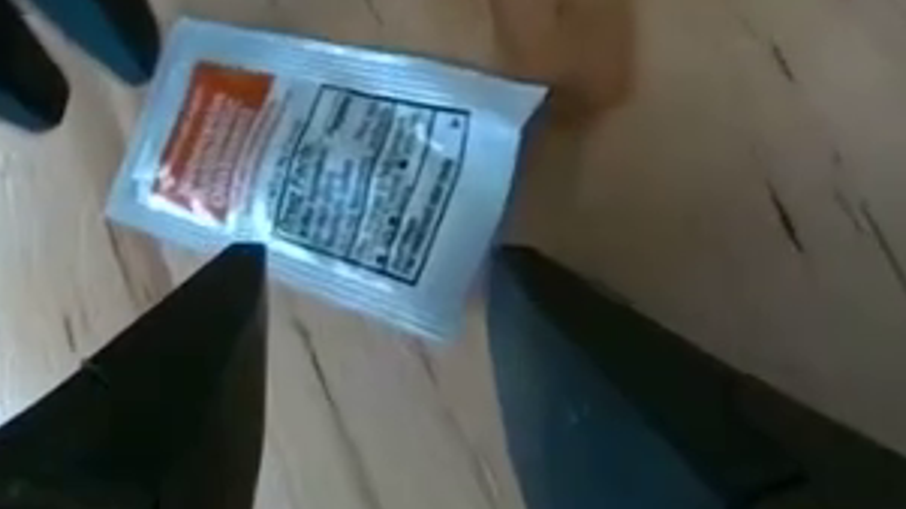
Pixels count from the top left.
From this photo, how wide is the white packet in inches?
About 1.1 inches
